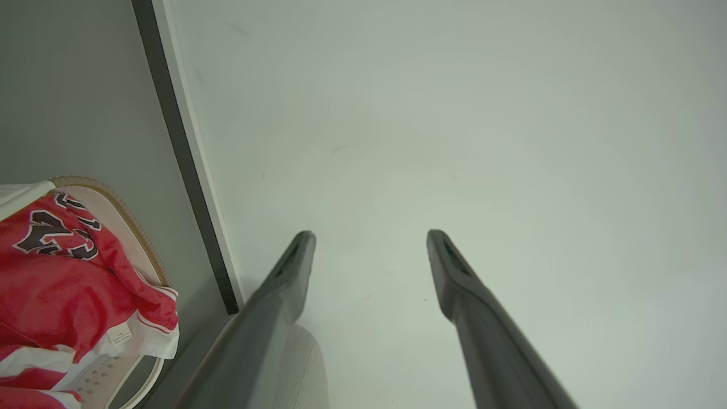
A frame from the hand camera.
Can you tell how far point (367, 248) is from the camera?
69.1 cm
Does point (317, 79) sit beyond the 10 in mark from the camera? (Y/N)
Y
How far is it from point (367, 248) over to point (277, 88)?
40.3 cm
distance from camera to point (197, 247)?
71.0 cm
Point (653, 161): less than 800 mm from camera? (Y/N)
Y
